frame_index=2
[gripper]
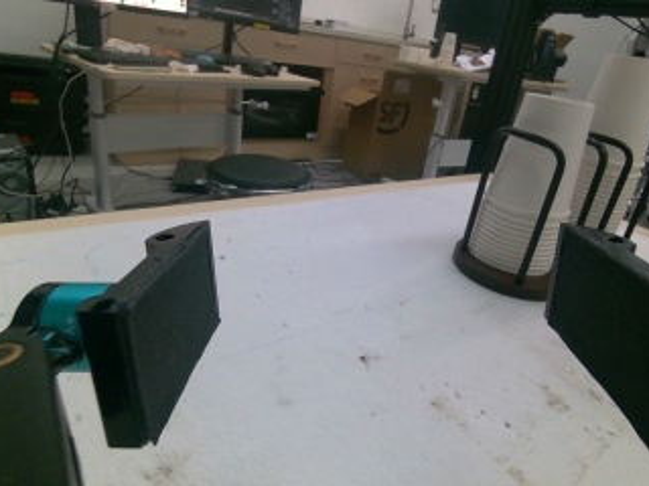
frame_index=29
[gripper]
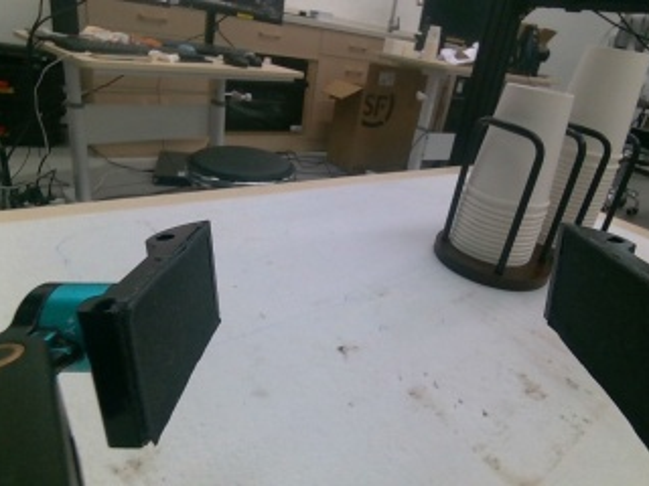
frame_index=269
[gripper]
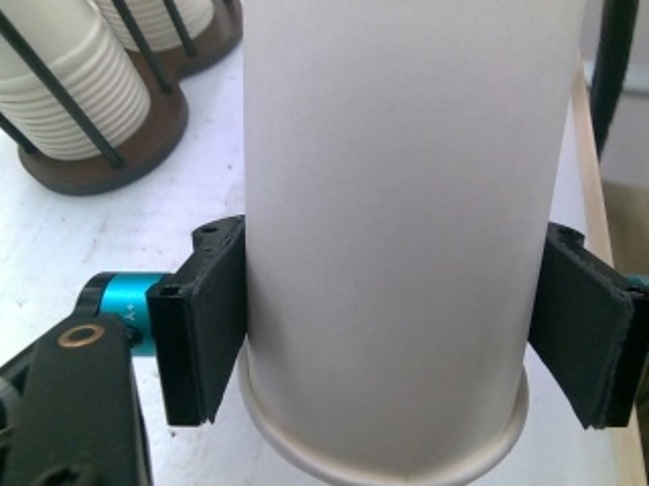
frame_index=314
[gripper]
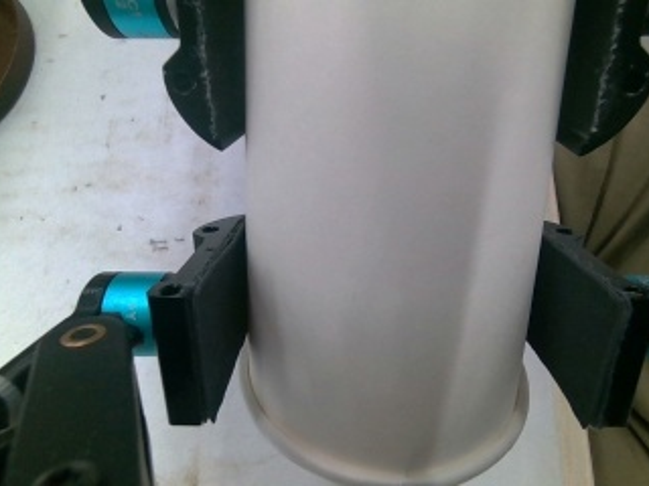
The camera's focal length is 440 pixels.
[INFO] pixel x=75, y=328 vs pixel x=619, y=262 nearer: pixel x=75, y=328
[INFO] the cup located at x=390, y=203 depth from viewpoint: 2.4in
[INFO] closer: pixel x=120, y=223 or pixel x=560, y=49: pixel x=560, y=49
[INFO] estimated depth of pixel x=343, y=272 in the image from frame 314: 2.6in
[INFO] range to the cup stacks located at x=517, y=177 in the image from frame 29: 13.7in
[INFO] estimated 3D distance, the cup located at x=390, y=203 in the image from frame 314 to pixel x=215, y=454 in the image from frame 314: 6.1in
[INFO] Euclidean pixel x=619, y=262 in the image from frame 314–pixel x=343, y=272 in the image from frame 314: 10.9in
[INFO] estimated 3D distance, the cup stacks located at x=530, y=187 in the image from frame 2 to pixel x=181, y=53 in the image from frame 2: 63.4in
